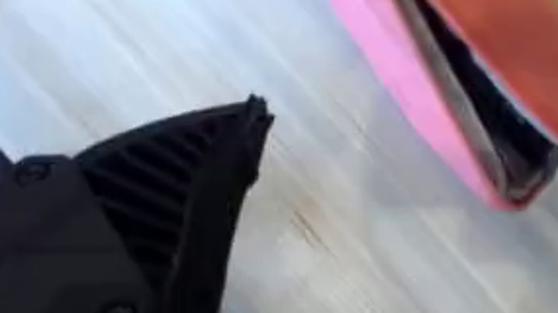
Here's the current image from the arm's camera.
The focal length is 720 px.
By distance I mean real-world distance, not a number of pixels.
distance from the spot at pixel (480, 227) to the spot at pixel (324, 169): 9.4 centimetres
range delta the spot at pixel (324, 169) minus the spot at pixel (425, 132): 8.4 centimetres
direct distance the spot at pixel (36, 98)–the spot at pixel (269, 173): 15.1 centimetres
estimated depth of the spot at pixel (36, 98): 46.5 centimetres
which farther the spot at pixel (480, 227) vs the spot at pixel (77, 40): the spot at pixel (77, 40)
